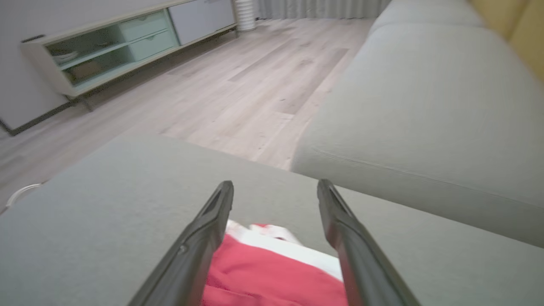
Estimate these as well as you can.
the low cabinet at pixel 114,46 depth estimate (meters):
1.54
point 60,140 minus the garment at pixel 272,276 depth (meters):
1.11
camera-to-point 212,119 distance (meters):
1.23
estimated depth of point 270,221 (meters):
0.27
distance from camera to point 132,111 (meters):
1.44
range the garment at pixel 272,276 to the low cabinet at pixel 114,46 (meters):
2.08
